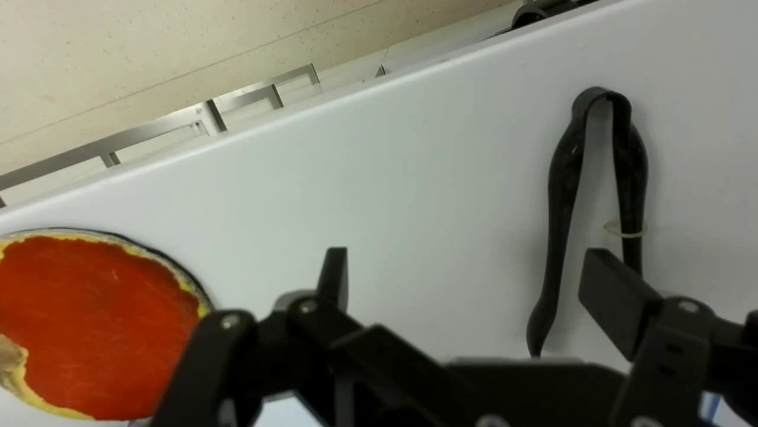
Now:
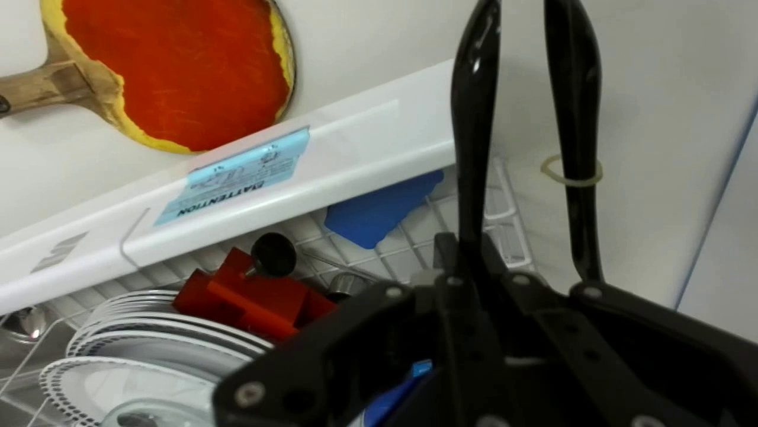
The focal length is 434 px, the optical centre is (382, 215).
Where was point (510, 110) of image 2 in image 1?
hidden
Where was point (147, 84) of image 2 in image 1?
[54, 358]
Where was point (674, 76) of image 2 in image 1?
hidden
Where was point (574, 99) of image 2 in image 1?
moved
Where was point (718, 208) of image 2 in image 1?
out of view
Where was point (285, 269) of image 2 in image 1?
out of view
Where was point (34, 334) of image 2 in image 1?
out of view
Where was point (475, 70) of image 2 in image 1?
moved
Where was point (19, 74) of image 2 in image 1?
out of view
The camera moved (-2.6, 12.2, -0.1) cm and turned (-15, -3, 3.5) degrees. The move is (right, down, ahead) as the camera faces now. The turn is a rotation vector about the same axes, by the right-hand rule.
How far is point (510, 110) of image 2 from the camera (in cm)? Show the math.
Same point in image 1: hidden, so can't triangulate
Depth by eye ~ 32.9 cm
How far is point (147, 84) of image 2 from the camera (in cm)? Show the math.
Same point in image 1: (54, 358)
Lens distortion: small
Corrected for the turn = (54, 358) rotated by (15, 3, -3.5) degrees = (109, 254)
Shift in y = 254 - 84 = 170 px
Pixels from centre = 254 - 215 = 39 px
Depth = (focal length * move down - pixels from centre * move ahead) / shift = (434 * 12.2 - 39 * (-0.1)) / 170 = (5294.8 - (-3.9)) / 170 = 5298.7 / 170 = 31.2 cm
